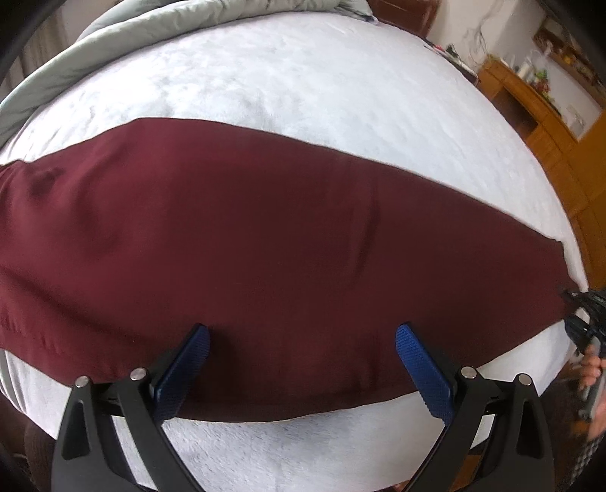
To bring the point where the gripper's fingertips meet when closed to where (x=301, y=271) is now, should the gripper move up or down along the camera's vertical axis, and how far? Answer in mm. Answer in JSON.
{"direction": "up", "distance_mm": 28}

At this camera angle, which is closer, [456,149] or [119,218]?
[119,218]

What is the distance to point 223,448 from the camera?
0.09 meters

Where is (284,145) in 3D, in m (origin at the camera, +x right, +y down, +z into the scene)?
(-0.014, -0.088, 0.166)

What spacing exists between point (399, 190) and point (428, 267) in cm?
6.4

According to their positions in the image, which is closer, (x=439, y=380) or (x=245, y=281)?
(x=439, y=380)

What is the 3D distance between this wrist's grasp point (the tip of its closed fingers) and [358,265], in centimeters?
4.6

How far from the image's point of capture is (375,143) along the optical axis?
0.21m

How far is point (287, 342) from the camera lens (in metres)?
0.11

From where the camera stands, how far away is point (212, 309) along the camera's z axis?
113 mm

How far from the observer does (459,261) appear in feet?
0.52

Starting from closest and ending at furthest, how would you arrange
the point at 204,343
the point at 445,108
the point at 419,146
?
the point at 204,343, the point at 419,146, the point at 445,108

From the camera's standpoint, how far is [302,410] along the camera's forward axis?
0.10 meters

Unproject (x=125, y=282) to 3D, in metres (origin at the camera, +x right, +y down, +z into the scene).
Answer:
(-0.102, 0.014, 0.107)

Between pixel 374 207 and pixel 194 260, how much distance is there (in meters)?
0.12

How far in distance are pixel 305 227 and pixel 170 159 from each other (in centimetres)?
11.2

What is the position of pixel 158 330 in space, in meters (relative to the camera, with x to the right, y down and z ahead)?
(-0.076, 0.037, 0.103)

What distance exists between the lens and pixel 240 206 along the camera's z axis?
13.6 cm

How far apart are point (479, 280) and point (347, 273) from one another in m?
0.12

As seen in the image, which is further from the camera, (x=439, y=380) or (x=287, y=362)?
(x=287, y=362)

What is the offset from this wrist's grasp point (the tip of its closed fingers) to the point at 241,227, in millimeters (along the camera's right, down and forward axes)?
(-35, -53, 0)

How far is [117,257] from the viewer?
0.364 feet

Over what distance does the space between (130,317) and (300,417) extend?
108 millimetres

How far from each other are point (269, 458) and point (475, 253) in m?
0.22

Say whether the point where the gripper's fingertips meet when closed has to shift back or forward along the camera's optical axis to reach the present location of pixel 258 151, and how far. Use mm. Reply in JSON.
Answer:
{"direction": "forward", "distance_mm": 26}

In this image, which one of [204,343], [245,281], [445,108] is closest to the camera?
[204,343]

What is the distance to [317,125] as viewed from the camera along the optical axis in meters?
0.21
